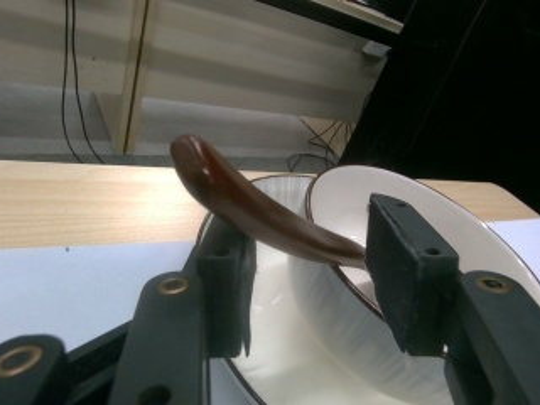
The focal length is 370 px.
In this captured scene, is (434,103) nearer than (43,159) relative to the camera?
No

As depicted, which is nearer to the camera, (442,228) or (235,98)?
(442,228)

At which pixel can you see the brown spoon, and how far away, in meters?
(257,210), 0.078 meters

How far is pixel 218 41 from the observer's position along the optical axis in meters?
1.318

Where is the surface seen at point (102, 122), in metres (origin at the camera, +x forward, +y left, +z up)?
(1.526, 0.696, 0.333)

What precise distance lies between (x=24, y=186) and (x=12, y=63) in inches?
44.07

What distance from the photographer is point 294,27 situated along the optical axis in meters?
1.429

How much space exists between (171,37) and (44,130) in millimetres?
587

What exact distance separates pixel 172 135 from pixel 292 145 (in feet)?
2.247

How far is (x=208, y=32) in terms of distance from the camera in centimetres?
127.9

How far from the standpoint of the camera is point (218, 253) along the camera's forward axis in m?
0.076

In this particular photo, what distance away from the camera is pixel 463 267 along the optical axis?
0.617ft

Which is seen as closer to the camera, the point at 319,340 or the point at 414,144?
the point at 319,340

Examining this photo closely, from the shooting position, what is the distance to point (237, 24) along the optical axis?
1.309m

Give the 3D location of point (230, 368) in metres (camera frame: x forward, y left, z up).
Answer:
(0.127, 0.014, -0.058)

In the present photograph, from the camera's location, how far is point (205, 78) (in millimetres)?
1388

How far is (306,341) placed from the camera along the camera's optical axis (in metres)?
0.177

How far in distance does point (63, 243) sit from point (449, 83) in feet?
4.673
